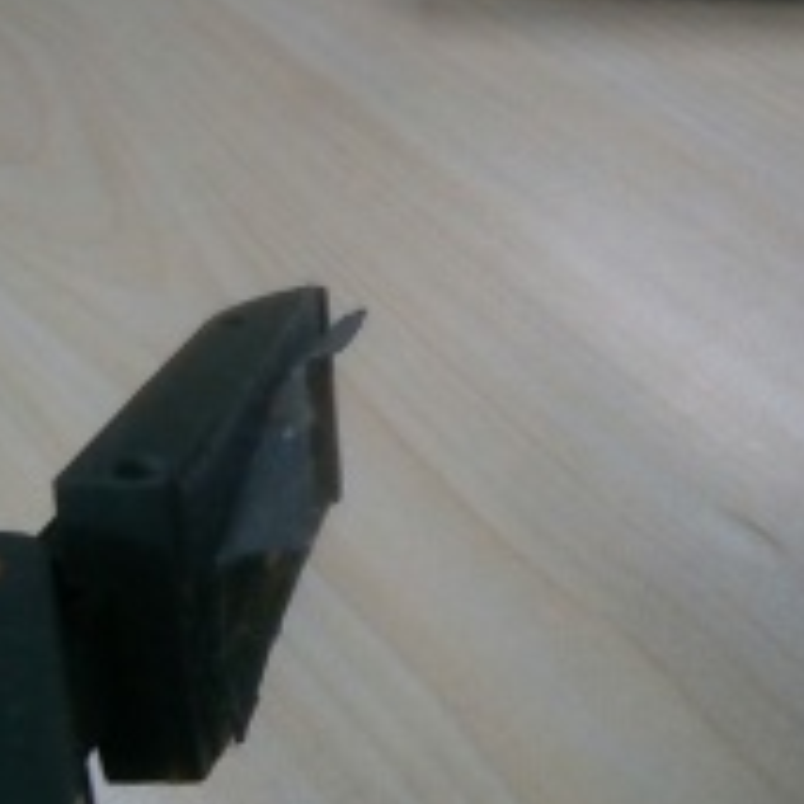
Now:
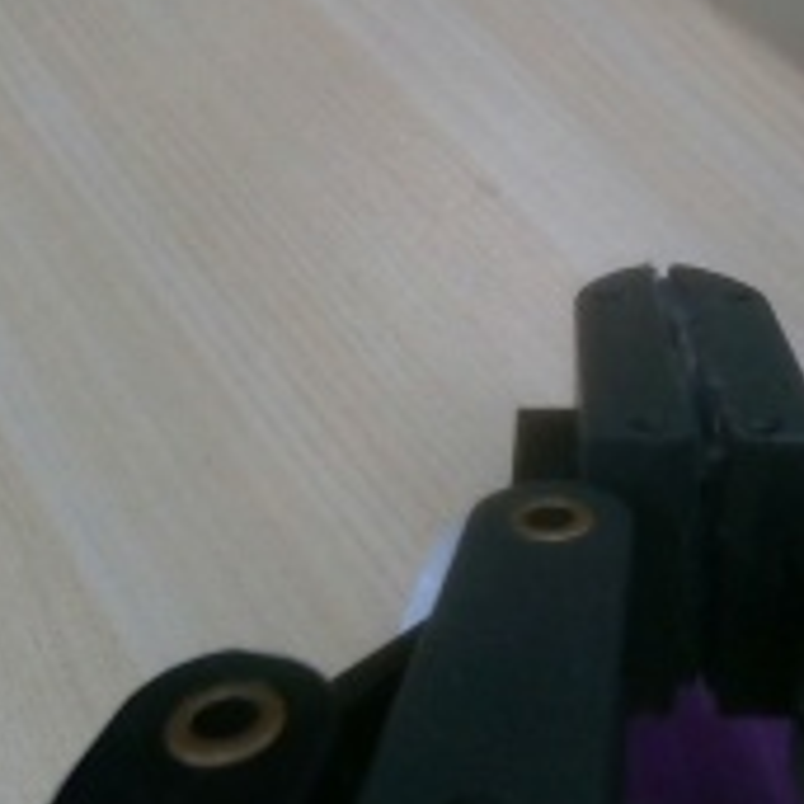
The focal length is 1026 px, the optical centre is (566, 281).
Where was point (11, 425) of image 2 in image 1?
out of view
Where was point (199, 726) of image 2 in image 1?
on the gripper
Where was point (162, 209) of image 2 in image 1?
out of view
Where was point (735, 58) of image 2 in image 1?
out of view
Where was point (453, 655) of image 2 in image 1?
on the gripper
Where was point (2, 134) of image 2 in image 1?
out of view
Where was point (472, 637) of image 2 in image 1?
on the gripper
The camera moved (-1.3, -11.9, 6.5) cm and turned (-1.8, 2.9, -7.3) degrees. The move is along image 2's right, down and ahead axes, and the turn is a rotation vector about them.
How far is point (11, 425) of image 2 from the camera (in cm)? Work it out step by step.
Same point in image 1: out of view, so can't triangulate
Depth by eye ≈ 15.2 cm
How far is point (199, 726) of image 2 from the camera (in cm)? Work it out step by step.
Same point in image 1: it moves with the camera, so can't triangulate
Depth by eye ≈ 5.6 cm
